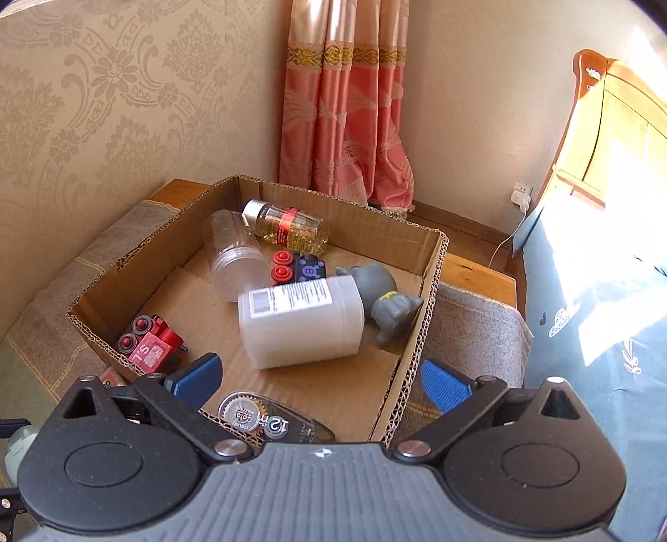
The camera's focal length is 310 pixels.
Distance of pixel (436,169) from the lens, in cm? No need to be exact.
Looks like 123 centimeters.
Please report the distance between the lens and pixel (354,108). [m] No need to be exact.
Roughly 0.82 meters from the viewpoint.
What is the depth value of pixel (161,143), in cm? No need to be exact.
Around 44 centimeters.
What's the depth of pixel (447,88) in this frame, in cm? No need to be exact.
Its depth is about 98 centimeters.
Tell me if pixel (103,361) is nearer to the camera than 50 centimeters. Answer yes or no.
yes
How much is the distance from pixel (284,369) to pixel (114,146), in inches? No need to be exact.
About 16 inches apart.
